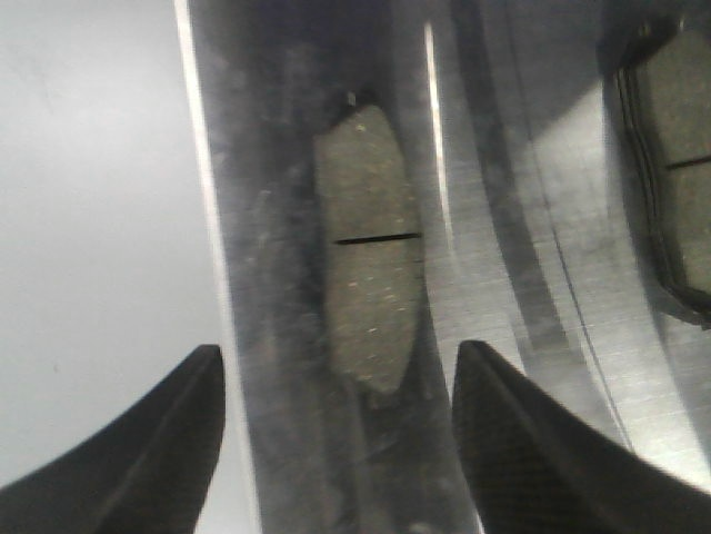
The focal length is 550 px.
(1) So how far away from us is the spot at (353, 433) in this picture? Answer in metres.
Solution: 0.208 metres, roughly.
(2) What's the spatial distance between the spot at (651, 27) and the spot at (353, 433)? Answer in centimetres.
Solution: roughly 19.0 centimetres
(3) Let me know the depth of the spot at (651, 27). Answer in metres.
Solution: It's roughly 0.209 metres from the lens.
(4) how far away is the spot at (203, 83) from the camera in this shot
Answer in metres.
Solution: Its depth is about 0.211 metres.
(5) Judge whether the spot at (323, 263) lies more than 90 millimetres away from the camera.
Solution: yes
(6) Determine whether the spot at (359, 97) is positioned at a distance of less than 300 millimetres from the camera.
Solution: yes
